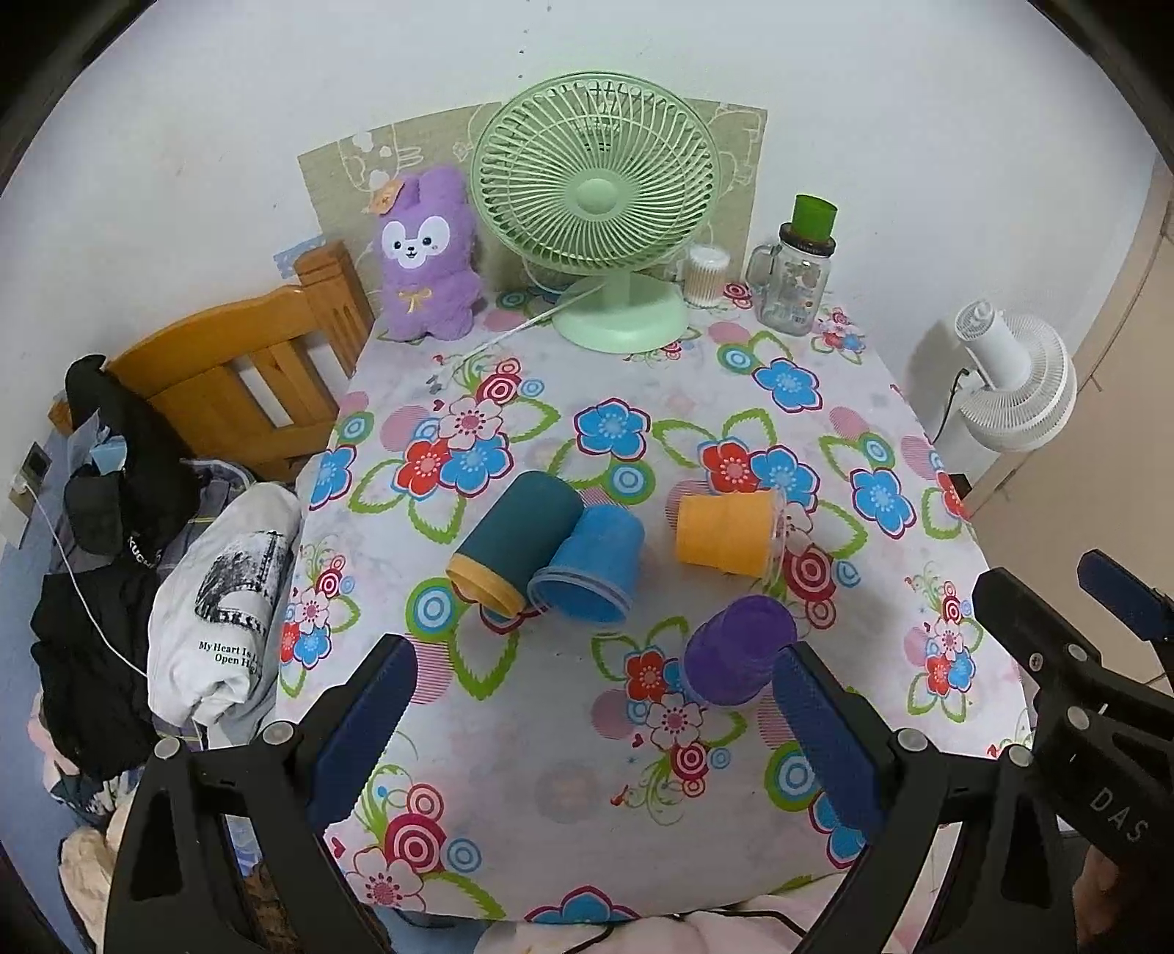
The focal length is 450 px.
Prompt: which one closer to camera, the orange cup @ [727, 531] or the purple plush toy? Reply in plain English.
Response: Checking the orange cup @ [727, 531] against the purple plush toy, the one with less depth is the orange cup.

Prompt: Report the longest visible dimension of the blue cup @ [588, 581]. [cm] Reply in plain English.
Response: Taking its longest dimension, the blue cup @ [588, 581] measures about 9.2 cm.

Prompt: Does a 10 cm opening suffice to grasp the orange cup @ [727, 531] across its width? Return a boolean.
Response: true

